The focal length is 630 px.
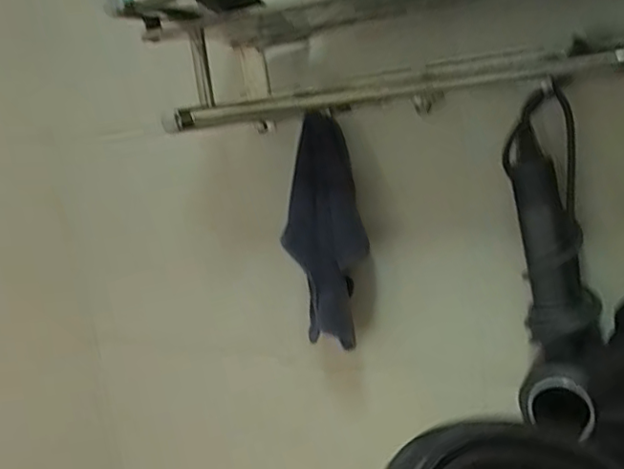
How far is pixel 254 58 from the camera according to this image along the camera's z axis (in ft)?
2.27

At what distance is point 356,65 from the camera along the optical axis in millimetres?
696

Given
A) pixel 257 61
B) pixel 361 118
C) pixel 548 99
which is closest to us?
pixel 548 99

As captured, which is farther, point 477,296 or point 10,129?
point 10,129

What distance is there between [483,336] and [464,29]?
13.61 inches

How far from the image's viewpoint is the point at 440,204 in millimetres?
657

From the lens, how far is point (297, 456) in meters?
0.81

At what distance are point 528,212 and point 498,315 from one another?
196mm

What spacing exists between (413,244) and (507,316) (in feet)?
0.48

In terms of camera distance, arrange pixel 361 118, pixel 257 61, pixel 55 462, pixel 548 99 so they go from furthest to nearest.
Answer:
pixel 55 462, pixel 257 61, pixel 361 118, pixel 548 99

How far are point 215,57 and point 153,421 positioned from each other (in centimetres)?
43.3

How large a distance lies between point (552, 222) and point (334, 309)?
0.23 metres

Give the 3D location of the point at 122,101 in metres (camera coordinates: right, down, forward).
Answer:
(-0.200, -0.140, 0.665)

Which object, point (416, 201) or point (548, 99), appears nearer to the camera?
point (548, 99)

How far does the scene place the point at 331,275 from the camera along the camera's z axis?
2.052 ft

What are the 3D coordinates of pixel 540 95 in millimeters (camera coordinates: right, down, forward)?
(197, -120, 534)

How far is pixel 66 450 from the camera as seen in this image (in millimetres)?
765

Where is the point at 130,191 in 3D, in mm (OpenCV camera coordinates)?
(-245, -57, 849)

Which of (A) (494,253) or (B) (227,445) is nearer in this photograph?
(A) (494,253)

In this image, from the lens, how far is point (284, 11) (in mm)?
515

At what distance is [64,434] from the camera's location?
761 mm

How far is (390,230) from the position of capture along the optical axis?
66.8 centimetres

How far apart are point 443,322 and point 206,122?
13.62 inches
